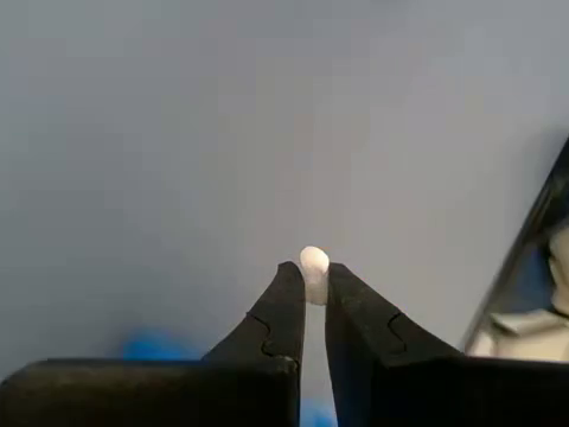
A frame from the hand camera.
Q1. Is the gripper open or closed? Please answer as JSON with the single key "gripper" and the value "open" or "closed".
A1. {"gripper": "closed"}

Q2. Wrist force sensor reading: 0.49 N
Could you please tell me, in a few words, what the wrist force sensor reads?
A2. 0.49 N

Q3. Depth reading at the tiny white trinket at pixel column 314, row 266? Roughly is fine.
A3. 10 cm from the camera.

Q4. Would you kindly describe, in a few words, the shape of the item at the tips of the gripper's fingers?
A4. Small with a rounded top

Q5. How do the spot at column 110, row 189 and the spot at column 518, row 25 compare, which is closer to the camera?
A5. Pretty sure it's the spot at column 110, row 189.

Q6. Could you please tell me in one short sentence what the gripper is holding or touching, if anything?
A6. The gripper is holding a small white object between its fingertips.

